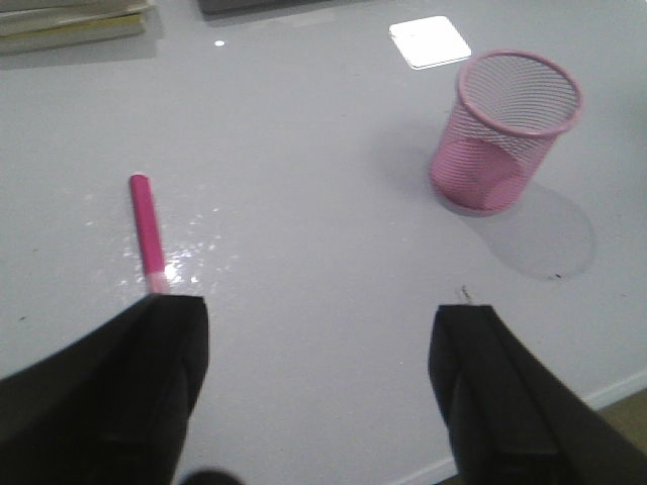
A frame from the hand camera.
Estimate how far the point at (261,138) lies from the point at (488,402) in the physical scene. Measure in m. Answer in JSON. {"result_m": 0.390}
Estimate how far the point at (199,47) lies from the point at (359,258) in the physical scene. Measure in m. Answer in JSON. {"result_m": 0.288}
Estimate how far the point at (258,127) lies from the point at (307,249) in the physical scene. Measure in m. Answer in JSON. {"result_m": 0.136}
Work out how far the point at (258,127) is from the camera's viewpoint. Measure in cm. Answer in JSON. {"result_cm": 45.4}
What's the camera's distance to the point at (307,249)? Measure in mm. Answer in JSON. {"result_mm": 385}
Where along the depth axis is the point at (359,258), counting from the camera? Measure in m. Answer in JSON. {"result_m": 0.383}
